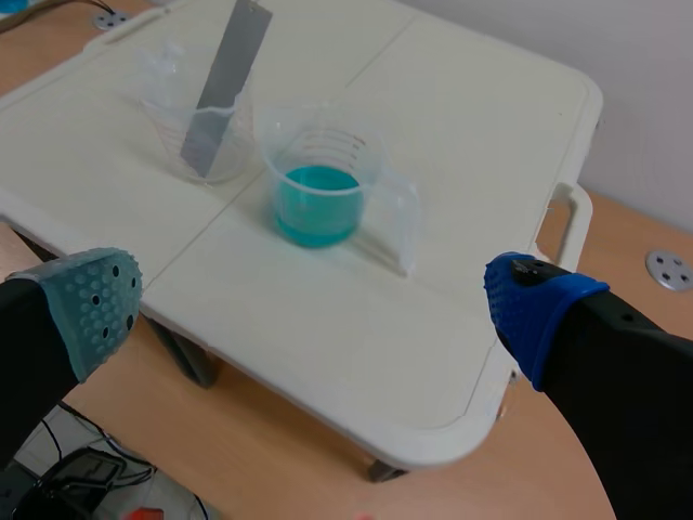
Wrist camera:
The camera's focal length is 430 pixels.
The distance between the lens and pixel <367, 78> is 21 inches.
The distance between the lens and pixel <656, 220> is 30 inches.
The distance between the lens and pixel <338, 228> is 14 inches.
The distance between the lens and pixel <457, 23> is 27 inches.
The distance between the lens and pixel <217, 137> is 14 inches.
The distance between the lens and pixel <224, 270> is 14 inches.
